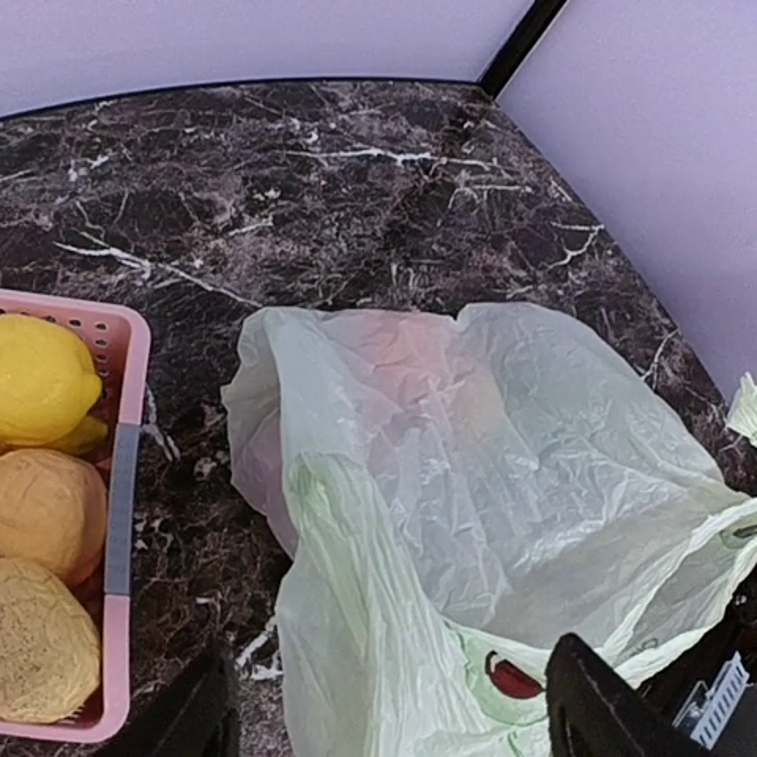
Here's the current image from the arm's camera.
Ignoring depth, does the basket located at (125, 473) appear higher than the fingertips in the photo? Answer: yes
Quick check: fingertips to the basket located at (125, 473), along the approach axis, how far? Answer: approx. 12.3 cm
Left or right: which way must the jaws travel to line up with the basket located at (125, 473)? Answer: left
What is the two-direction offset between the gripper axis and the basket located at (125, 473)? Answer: left by 11.9 cm and down by 4.2 cm
